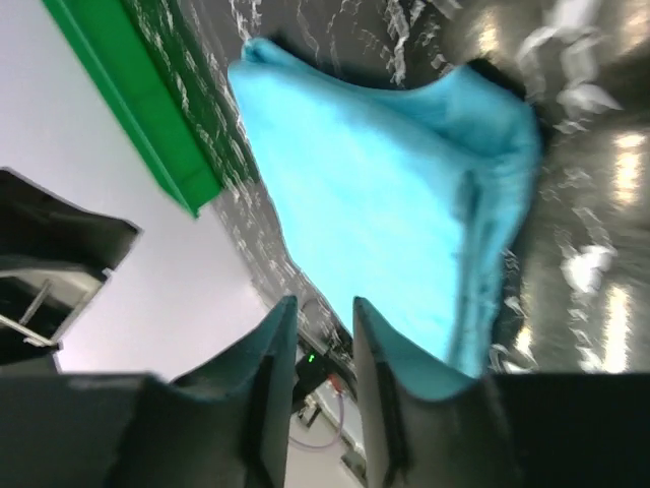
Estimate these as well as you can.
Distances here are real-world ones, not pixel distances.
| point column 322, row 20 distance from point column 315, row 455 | 2.590 m. |
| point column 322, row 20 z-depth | 0.201 m. |
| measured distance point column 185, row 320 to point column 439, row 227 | 0.857 m. |
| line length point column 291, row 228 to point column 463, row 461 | 0.303 m. |
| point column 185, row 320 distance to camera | 0.916 m. |
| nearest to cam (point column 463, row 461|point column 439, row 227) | Point column 463, row 461. |
